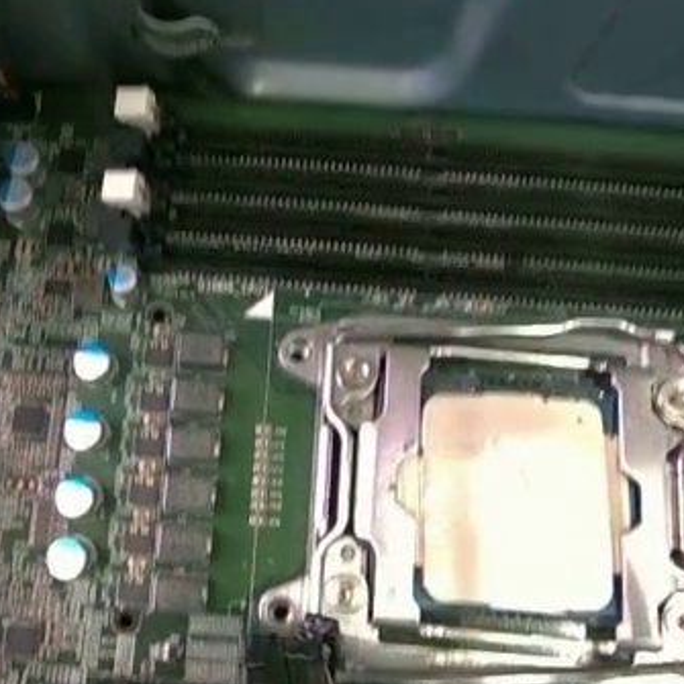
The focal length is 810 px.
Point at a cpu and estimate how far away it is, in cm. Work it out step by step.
Position in the image: (513, 497)
Edge pixels: (390, 491), (620, 509)
Apparent size = √((620 - 390)² + (509 - 491)²) = 231 px
True size ≈ 4.8 cm
Distance = focal length × true size / apparent size = 810 × 4.8 / 231 = 16.8 cm
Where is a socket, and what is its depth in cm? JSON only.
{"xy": [505, 654], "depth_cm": 16.5}
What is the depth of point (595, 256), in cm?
18.7
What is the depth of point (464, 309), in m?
0.185
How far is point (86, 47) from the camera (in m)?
0.187
